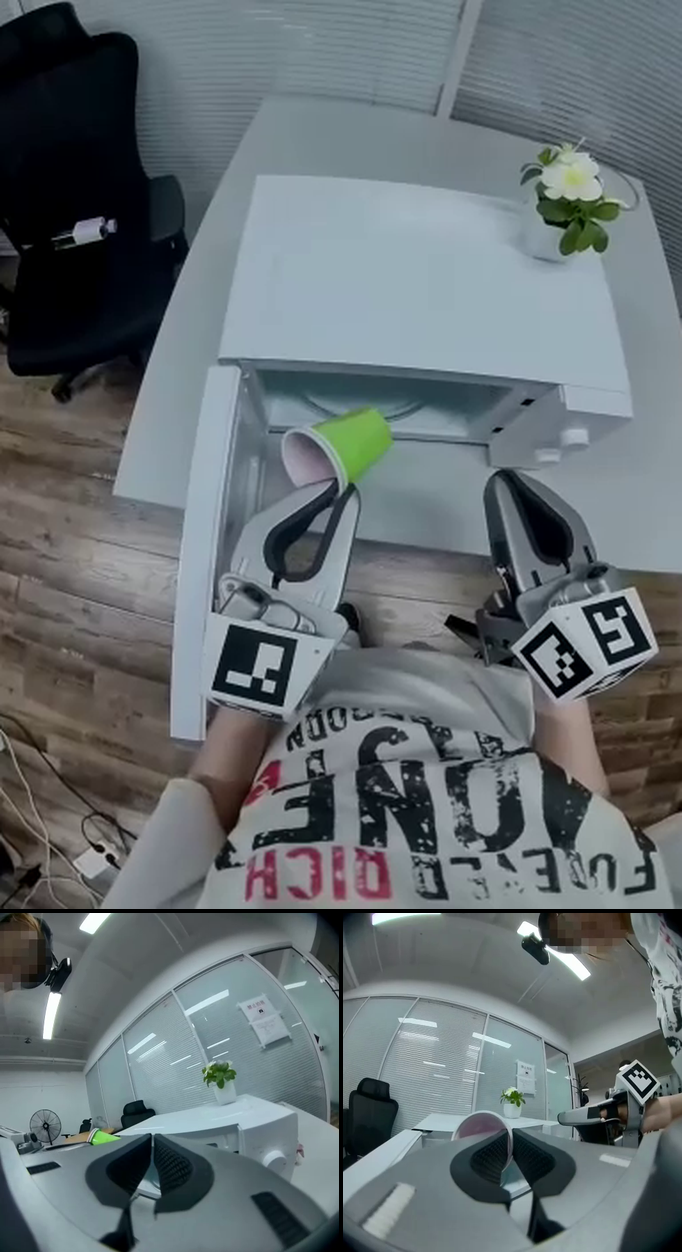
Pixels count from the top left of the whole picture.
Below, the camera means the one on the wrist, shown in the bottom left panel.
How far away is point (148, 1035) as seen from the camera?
52.65 inches

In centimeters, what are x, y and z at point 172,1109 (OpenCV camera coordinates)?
(3.1, 30.7, 118.3)

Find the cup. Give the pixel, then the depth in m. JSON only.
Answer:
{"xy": [99, 1138], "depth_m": 0.153}

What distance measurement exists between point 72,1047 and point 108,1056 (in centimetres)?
200.9

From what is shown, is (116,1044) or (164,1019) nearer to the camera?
(164,1019)

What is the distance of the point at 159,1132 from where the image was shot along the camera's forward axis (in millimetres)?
237

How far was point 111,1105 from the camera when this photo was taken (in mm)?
1838

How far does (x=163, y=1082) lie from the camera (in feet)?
4.05

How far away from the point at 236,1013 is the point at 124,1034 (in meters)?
1.64

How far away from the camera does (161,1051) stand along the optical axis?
4.060 feet

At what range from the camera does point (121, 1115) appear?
166.8cm

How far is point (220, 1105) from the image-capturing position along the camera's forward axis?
1.054ft

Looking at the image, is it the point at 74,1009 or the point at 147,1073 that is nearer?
the point at 147,1073

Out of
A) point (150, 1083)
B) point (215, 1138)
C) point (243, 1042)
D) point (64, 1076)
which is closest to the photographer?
point (215, 1138)

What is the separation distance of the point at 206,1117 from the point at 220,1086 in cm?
10.1

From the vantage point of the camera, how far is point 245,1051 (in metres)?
0.82

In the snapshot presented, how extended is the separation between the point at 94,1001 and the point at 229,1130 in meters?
3.14

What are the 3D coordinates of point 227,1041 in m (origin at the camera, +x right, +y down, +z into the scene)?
(0.548, -0.380, 0.895)
